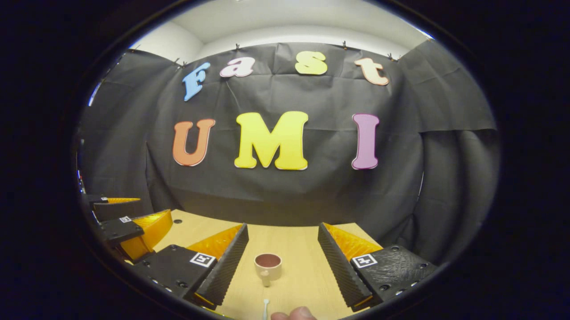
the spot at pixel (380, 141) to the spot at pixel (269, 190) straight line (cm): 62
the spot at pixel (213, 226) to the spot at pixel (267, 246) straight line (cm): 30
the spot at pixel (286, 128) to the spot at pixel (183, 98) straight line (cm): 75
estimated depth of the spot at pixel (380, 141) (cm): 60
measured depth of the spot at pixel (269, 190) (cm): 64
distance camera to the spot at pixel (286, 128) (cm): 65
